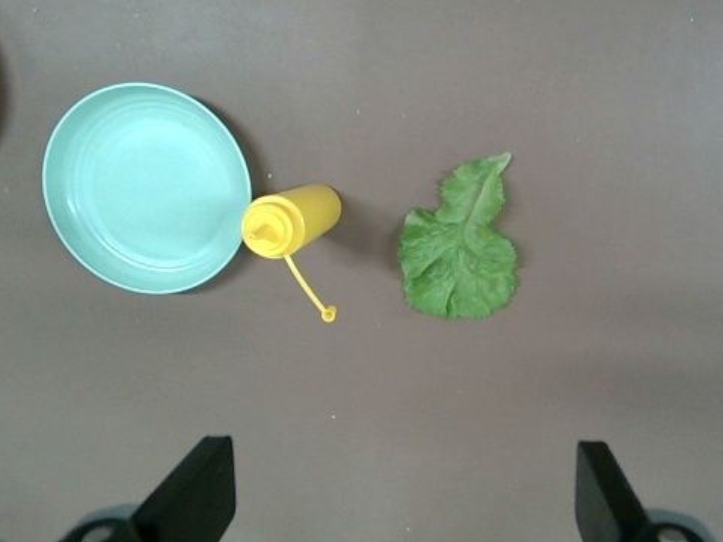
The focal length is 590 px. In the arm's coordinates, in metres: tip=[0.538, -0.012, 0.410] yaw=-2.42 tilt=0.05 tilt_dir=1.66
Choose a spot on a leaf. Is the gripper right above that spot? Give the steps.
Leaf: pixel (456, 261)
Going straight down, the gripper lands at: (446, 237)
Error right in the image ≈ 0.009 m
Error up in the image ≈ -0.025 m
Image right, in the arm's axes = (cos(yaw), sin(yaw)) = (cos(-2.42), sin(-2.42)) = (-0.751, -0.661)
Image up, in the arm's axes = (-sin(yaw), cos(yaw)) = (0.661, -0.751)
Move = error right × image right + error up × image up = 0.009 × (-0.751, -0.661) + (-0.025) × (0.661, -0.751) = (-0.023, 0.013) m
New position = tip + move = (0.538, -0.012) + (-0.023, 0.013) = (0.515, 0.001) m
Length of the move = √((-0.023)² + 0.013²) = 0.026 m
Lined up (within 0.02 m)? 0.026 ≥ 0.02, so no
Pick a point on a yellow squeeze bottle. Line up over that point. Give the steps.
Yellow squeeze bottle: pixel (283, 222)
Going straight down, the gripper lands at: (446, 237)
Error right in the image ≈ -0.113 m
Error up in the image ≈ 0.033 m
Image right, in the arm's axes = (cos(yaw), sin(yaw)) = (cos(-2.42), sin(-2.42)) = (-0.751, -0.661)
Image up, in the arm's axes = (-sin(yaw), cos(yaw)) = (0.661, -0.751)
Move = error right × image right + error up × image up = -0.113 × (-0.751, -0.661) + 0.033 × (0.661, -0.751) = (0.107, 0.050) m
New position = tip + move = (0.538, -0.012) + (0.107, 0.050) = (0.645, 0.038) m
Length of the move = √(0.107² + 0.050²) = 0.118 m
Lined up before moving (within 0.02 m)? 0.118 ≥ 0.02, so no
